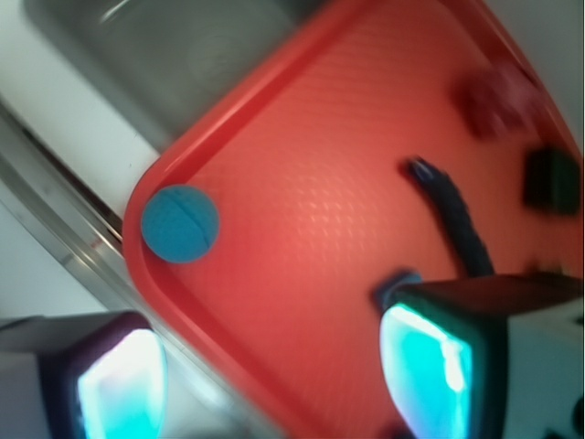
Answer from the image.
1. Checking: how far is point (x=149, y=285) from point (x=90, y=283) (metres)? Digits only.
0.041
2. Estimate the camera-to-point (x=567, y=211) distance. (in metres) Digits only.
0.210
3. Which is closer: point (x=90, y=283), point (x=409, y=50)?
point (x=90, y=283)
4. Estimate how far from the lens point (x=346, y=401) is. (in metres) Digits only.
0.200
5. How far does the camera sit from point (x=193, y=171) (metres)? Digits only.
0.184
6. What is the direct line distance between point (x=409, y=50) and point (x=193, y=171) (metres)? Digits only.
0.172
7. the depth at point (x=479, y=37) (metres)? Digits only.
0.209
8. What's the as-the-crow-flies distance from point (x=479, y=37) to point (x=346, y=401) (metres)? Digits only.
0.281
